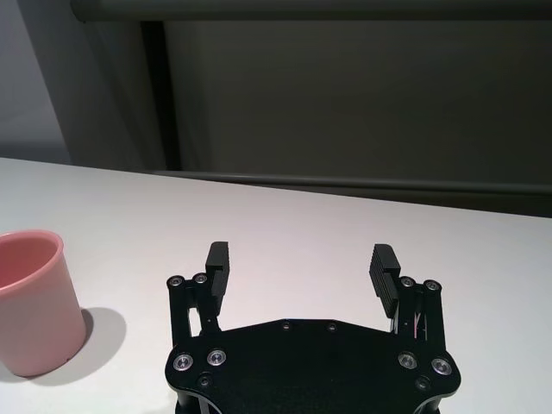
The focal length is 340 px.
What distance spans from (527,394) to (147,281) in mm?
308

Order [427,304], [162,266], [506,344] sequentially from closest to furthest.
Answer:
[427,304] → [506,344] → [162,266]

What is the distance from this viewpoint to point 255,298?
0.299 metres

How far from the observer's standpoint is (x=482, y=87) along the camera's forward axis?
0.815m

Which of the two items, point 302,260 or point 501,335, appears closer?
point 501,335

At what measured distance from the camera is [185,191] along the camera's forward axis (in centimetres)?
47.2

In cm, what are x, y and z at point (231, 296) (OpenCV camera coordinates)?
(-4.1, 7.6, 30.2)

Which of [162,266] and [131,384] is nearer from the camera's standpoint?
[131,384]

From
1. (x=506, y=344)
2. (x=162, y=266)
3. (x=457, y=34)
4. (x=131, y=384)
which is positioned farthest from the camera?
(x=457, y=34)

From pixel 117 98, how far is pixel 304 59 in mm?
447

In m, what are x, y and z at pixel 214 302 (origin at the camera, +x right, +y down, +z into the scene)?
(-0.025, 0.036, 0.134)

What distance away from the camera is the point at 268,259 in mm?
345

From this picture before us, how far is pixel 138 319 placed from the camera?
27.9 cm

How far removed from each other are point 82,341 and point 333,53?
783 mm

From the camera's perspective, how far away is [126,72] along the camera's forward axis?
0.795m

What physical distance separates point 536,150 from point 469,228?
2.258ft

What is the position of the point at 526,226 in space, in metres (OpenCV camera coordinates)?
(0.290, 0.018, 0.393)

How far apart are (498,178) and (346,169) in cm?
41.7

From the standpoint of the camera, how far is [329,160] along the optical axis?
956 mm

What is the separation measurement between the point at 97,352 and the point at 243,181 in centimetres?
56.9

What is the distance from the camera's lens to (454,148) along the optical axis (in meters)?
0.899

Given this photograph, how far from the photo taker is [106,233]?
385 millimetres
